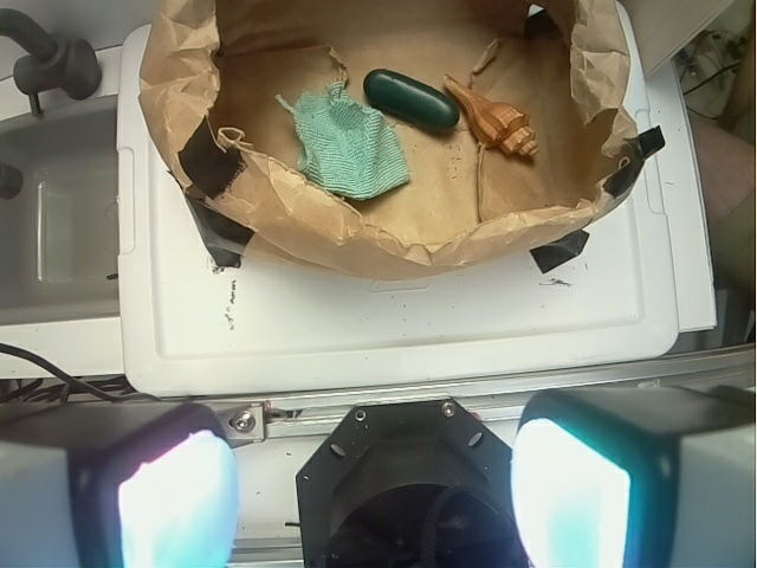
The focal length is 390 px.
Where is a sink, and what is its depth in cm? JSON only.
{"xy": [58, 224], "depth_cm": 36.8}
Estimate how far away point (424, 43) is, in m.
0.289
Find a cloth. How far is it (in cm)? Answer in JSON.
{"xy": [353, 146], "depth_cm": 26.5}
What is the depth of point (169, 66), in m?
0.191
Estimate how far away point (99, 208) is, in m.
0.368
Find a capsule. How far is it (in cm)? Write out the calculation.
Pixel: (411, 99)
Edge pixels: (363, 80), (456, 121)
Size in pixels = √((456 - 363)² + (121 - 80)²) = 102 px
True size ≈ 7.3 cm
Distance from the camera = focal length · true size / size in pixels = 390 · 7.3 / 102 = 27.9 cm
